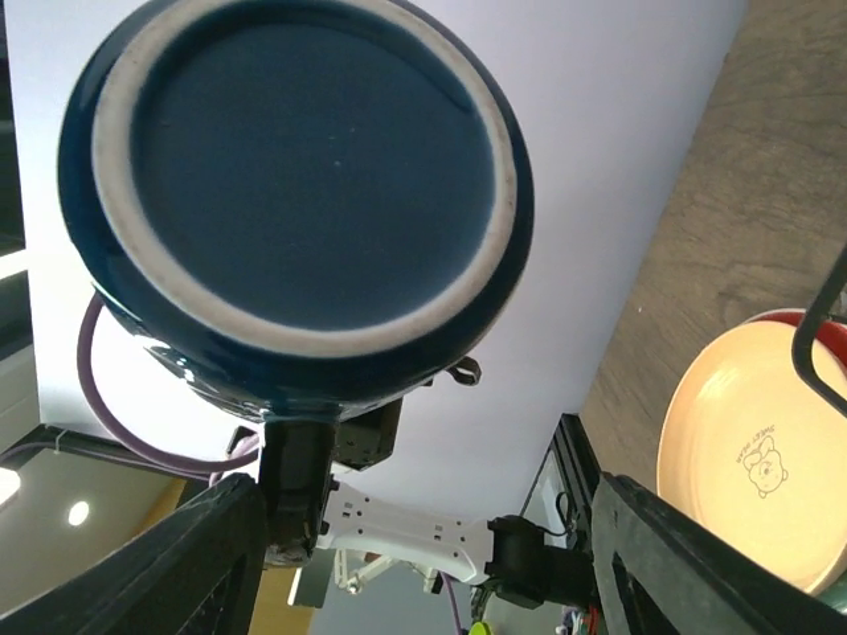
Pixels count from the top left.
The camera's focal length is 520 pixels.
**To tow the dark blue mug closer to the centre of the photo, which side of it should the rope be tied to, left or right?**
right

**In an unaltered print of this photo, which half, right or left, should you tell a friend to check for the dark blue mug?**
left

